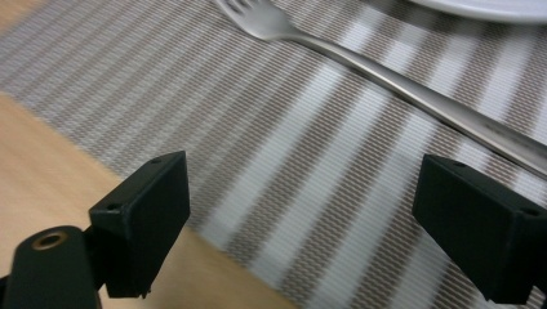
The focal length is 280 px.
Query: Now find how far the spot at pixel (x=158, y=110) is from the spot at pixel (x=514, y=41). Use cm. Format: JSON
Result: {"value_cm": 17}
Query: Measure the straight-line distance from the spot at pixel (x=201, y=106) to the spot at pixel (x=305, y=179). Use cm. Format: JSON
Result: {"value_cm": 6}
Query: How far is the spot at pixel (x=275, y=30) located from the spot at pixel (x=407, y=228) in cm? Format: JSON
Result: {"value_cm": 11}
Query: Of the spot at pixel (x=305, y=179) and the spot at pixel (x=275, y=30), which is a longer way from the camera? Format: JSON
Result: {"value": "spot at pixel (x=275, y=30)"}
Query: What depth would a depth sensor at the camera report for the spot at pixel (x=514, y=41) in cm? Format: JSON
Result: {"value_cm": 13}
